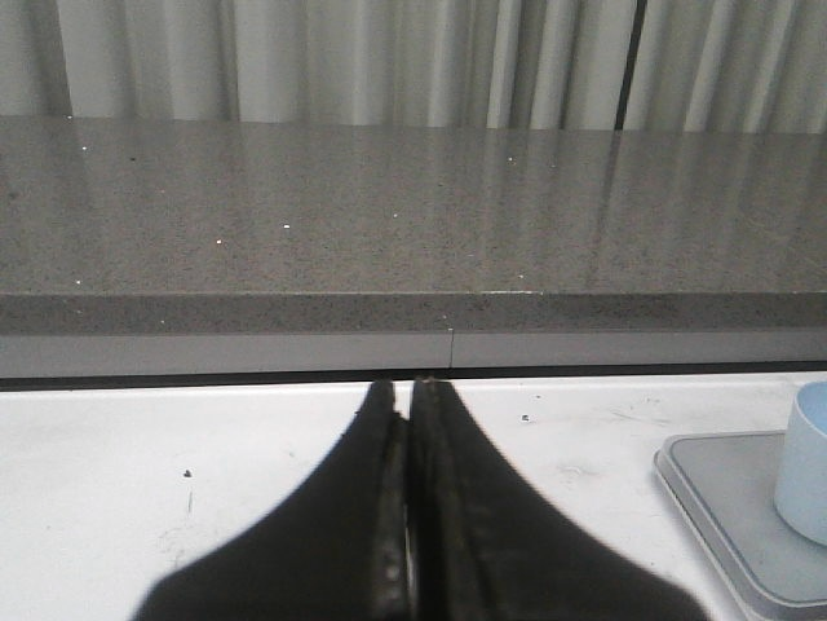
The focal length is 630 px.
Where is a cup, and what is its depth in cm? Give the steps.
Pixel: (803, 472)
Edges: (800, 390), (800, 532)
Apparent size = 532 - 390 = 142 px
Real size ≈ 8.9 cm
Distance = focal length × real size / apparent size = 630 × 8.9 / 142 = 39.5 cm
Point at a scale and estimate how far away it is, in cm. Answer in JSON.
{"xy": [719, 475], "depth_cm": 44.6}
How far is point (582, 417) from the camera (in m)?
0.559
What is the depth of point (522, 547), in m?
0.067
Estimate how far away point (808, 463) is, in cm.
37.6
